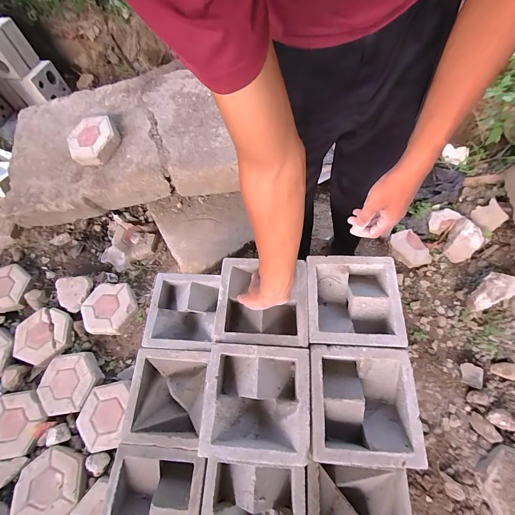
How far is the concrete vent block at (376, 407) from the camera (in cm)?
56.3
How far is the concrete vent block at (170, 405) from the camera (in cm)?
65.7
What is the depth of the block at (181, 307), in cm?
74.4
